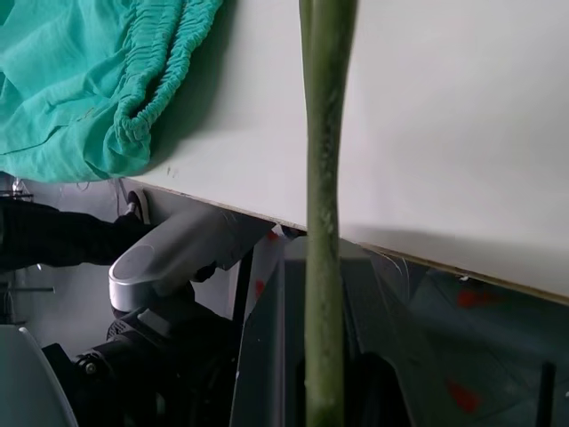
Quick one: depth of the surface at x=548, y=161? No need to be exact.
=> 9 cm.
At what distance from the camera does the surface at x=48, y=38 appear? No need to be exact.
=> 21 cm.
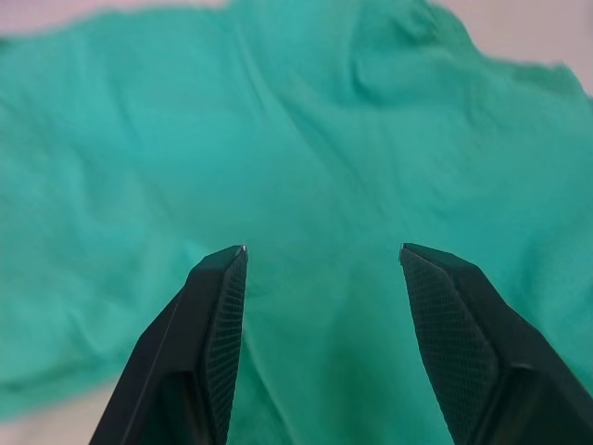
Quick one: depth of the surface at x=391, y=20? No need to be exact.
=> 24 cm.
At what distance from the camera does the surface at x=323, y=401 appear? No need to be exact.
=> 12 cm.
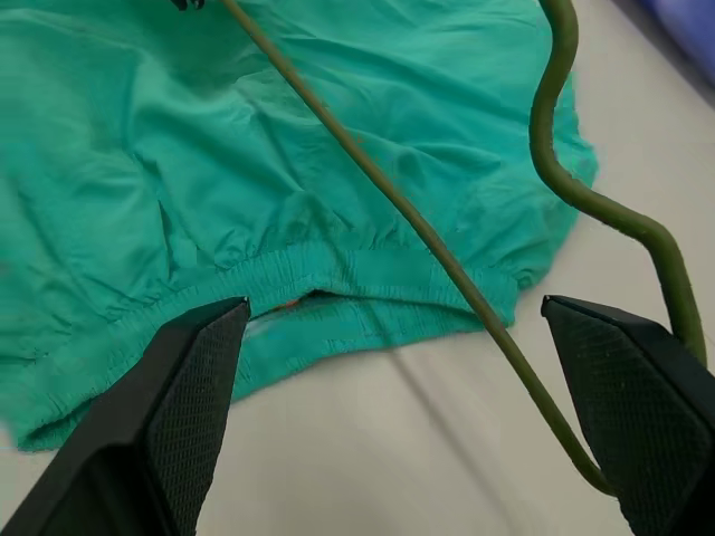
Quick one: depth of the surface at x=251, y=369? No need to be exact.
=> 19 cm.
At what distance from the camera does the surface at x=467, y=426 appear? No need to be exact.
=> 21 cm.
